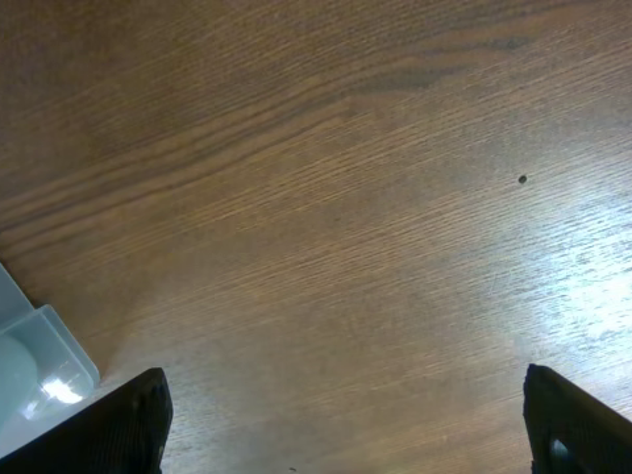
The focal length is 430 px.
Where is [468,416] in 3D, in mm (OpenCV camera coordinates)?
(110, 130, 302)

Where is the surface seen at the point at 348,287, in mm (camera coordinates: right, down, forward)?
(21, 33, 275)

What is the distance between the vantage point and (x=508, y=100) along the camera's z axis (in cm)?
22.9

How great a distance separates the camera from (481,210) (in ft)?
0.82

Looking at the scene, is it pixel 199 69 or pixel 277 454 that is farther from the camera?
pixel 277 454

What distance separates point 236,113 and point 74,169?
0.11 meters

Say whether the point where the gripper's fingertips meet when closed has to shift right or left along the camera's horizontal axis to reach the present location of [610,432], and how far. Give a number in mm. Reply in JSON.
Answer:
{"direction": "right", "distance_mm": 42}

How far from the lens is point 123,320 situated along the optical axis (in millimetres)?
299

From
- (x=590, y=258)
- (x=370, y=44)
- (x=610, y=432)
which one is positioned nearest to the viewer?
(x=610, y=432)

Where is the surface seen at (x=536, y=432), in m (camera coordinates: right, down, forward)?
(0.048, 0.042, 0.090)

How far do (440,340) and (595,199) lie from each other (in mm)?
129

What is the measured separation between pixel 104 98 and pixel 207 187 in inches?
2.97

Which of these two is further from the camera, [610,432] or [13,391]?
[13,391]

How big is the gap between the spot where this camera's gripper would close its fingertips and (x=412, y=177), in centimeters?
17.6

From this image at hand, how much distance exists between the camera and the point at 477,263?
0.26 meters

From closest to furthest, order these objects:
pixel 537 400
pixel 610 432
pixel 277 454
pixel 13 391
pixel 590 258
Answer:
1. pixel 610 432
2. pixel 537 400
3. pixel 590 258
4. pixel 13 391
5. pixel 277 454

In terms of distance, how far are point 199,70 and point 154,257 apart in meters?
0.12

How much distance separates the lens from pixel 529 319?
272 millimetres

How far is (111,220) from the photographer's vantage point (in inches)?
10.80

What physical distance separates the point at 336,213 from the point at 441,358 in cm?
12.5

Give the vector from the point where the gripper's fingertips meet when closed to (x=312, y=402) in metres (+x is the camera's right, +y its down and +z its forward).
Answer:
(-0.007, 0.085, 0.214)

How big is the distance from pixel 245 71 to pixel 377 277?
14.5 cm

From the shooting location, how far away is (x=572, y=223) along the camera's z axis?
0.25 meters

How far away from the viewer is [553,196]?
244 mm

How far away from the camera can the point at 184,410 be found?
0.32 metres

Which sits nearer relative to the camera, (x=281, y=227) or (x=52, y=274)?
(x=281, y=227)

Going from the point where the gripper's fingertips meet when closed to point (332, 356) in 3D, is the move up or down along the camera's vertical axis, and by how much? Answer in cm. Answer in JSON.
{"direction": "down", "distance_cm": 4.7}
